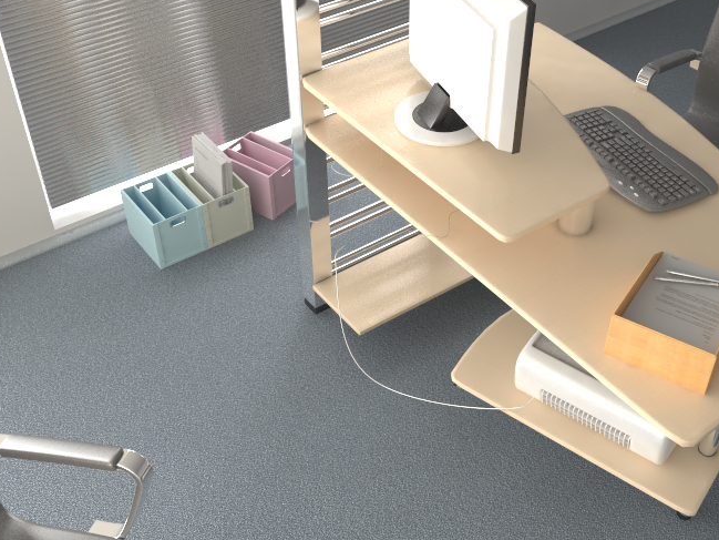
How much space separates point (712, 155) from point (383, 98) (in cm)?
91

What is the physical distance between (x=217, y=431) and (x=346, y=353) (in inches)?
19.1

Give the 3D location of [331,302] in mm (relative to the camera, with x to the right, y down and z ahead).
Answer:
(-86, 101, 3093)

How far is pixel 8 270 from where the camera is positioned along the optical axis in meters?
3.44

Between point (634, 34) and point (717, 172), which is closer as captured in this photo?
point (717, 172)

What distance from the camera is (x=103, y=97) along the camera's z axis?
11.2 ft

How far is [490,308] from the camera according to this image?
3255mm

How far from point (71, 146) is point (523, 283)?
1.88 m

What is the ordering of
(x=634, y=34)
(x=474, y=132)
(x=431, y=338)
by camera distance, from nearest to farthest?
(x=474, y=132) < (x=431, y=338) < (x=634, y=34)

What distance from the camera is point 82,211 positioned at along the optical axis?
3.60 metres

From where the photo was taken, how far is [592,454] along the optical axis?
245 centimetres

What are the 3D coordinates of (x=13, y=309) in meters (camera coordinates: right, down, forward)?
(-1.14, 0.13, 3.29)

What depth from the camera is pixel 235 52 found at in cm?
364

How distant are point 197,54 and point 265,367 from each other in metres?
1.20

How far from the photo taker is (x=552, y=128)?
2.46 metres

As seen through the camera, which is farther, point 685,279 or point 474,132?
point 474,132

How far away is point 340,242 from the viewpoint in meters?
3.52

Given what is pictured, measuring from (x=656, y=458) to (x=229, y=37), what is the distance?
2.14 m

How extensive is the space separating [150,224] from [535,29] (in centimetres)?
142

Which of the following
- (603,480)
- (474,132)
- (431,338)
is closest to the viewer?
(474,132)

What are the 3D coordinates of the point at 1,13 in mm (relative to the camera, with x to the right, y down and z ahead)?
(-1086, -777, 3066)

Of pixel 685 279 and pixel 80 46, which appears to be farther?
pixel 80 46

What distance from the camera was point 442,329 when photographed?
3186 mm
